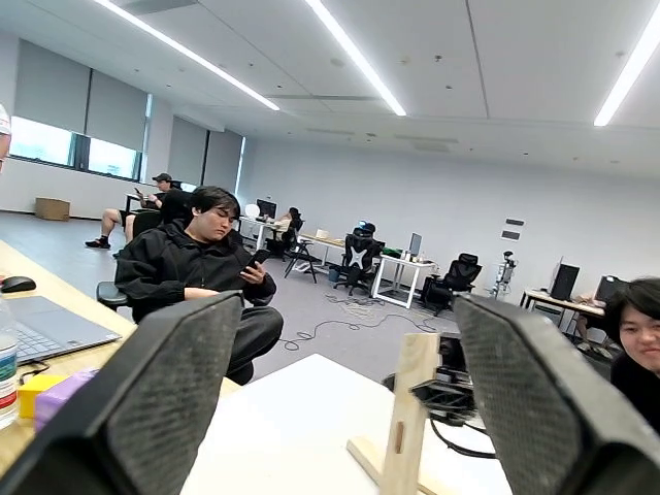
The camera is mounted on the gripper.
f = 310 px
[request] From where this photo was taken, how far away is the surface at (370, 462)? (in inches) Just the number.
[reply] 19.6
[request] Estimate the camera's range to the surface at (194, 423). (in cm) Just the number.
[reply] 6.9
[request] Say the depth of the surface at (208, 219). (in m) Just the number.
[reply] 1.336
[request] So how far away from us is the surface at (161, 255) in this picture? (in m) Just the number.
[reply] 1.216
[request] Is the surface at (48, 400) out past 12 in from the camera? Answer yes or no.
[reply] yes
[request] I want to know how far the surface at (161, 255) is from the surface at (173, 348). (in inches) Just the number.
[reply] 52.5
